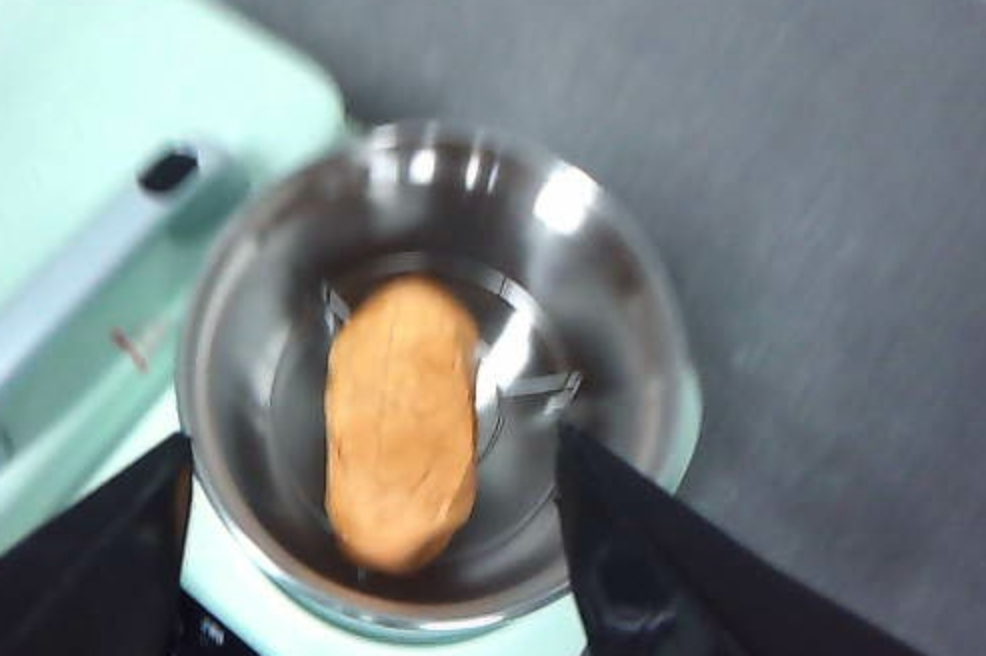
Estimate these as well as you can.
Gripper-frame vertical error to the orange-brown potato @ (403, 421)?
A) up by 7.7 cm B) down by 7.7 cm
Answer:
B) down by 7.7 cm
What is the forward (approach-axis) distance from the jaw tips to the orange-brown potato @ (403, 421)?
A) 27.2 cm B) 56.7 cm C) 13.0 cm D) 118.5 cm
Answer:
C) 13.0 cm
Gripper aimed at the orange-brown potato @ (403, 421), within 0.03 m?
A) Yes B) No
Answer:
B) No
